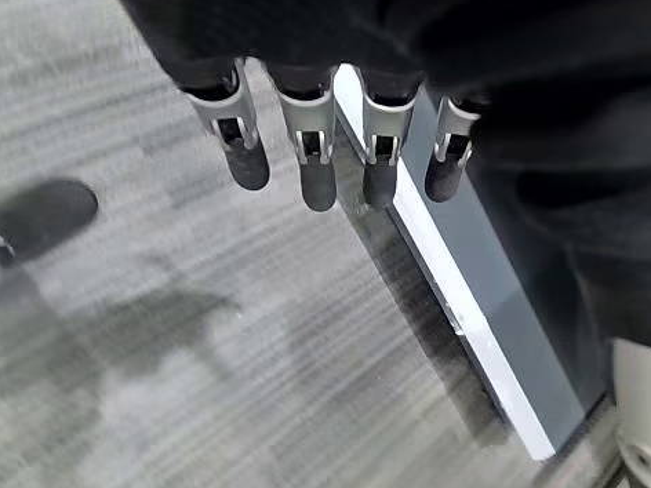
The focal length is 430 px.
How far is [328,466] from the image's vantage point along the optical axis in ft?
1.84

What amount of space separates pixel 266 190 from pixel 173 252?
0.446 ft

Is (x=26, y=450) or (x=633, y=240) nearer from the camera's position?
(x=633, y=240)

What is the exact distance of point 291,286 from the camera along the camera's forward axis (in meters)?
0.57

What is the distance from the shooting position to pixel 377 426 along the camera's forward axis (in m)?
0.58

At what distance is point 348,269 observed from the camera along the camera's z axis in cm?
59.8

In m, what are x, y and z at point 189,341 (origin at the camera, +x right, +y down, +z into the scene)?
(-0.159, 0.116, 0.531)

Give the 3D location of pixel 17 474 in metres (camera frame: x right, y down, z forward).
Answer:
(-0.316, 0.240, 0.475)

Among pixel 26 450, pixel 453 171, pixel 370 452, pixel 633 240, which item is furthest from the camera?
pixel 370 452

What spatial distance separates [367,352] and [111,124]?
414mm

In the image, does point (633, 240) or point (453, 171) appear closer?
point (633, 240)

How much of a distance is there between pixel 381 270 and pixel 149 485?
38.3cm

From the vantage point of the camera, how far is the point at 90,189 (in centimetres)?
51.7

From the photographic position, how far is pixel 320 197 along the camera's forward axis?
18.4 centimetres

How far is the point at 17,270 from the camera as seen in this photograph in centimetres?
48.8

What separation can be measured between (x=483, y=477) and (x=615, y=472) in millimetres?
327

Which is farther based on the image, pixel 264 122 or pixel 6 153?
pixel 264 122

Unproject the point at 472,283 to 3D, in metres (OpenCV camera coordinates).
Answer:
(0.167, 0.045, 0.473)

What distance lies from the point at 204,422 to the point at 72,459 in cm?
13.4

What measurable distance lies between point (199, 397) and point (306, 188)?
0.43 metres

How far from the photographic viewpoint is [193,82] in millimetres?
115

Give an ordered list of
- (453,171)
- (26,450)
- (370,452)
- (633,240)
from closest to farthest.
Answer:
(633,240), (453,171), (26,450), (370,452)

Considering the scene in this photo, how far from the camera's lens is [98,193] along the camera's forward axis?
0.52 metres
